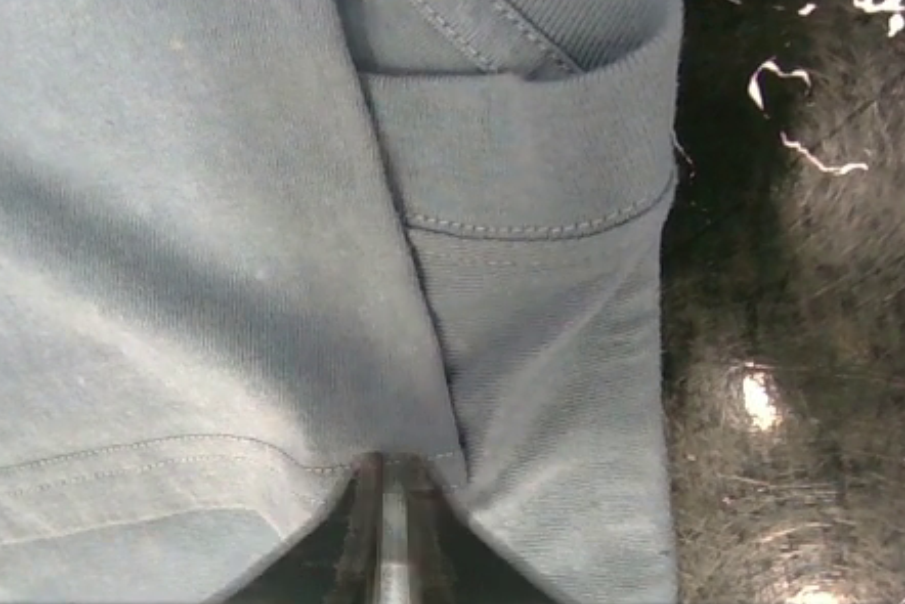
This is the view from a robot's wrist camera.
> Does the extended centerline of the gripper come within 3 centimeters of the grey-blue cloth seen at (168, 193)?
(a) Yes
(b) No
(b)
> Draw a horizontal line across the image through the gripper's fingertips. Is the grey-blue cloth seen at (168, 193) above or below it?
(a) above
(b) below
(a)
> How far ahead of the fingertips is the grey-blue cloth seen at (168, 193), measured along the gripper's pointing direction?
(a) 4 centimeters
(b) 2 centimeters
(a)
